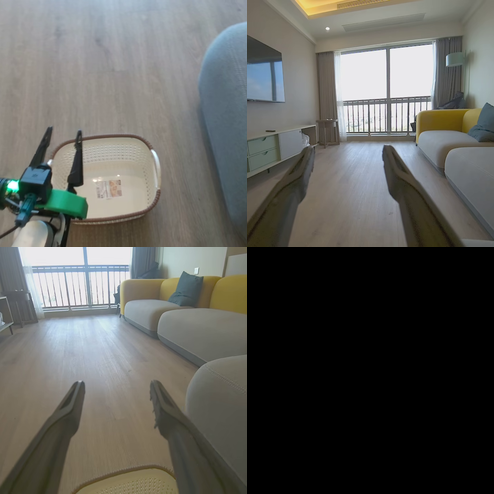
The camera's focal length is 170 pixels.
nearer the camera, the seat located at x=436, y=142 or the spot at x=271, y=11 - the seat located at x=436, y=142
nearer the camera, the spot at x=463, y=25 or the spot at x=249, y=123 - the spot at x=249, y=123
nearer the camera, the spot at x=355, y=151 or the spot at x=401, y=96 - the spot at x=355, y=151
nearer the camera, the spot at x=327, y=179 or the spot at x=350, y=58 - the spot at x=327, y=179
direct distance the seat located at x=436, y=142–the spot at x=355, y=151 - 1.39 meters
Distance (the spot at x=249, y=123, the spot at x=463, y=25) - 3.78 meters
